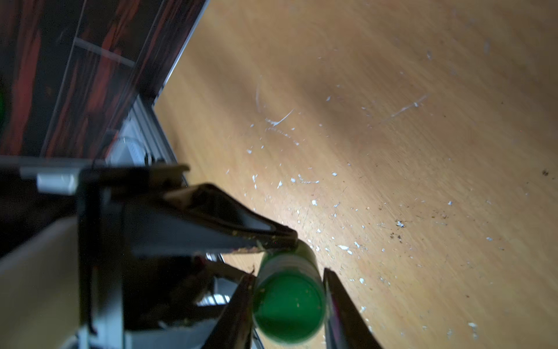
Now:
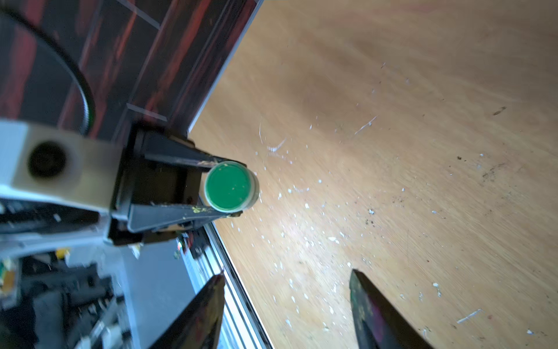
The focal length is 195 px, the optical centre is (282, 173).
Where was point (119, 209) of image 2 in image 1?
moved
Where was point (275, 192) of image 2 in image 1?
[274, 179]
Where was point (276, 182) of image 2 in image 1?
[276, 167]
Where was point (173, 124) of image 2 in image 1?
[143, 72]
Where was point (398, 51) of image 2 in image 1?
out of view
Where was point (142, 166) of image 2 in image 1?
moved
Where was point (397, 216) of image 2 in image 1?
[435, 235]
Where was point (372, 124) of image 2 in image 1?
[420, 105]
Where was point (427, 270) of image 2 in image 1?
[465, 306]
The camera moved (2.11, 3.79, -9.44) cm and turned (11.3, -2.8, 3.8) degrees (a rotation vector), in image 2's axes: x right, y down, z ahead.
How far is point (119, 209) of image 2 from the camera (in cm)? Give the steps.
In image 1: it moved, so can't triangulate
Depth by eye ≈ 15.0 cm
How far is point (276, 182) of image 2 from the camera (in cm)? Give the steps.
In image 1: (276, 167)
Lens distortion: small
Corrected for the turn = (276, 167) rotated by (-11.3, 2.8, -3.8) degrees = (286, 206)
Shift in y = 206 - 182 = 24 px
Pixels from centre = 206 - 173 = 33 px
Depth = (focal length * move down - pixels from centre * move ahead) / shift = (195 * 3.79 - 33 * (-9.44)) / 24 = (739.05 - (-311.52)) / 24 = 1050.57 / 24 = 43.8 cm
